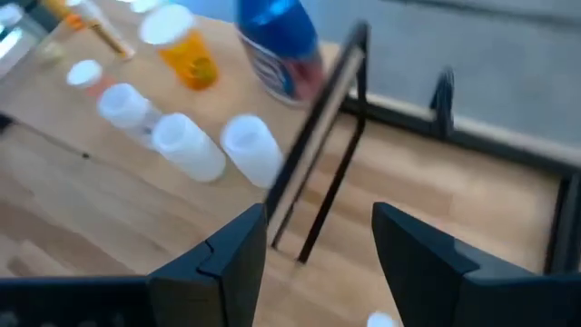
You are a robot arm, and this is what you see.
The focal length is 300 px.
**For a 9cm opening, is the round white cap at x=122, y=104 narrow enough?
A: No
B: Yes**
B

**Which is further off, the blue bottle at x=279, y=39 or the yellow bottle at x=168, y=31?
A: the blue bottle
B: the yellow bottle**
B

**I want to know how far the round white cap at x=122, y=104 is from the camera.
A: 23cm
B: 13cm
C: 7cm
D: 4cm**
A

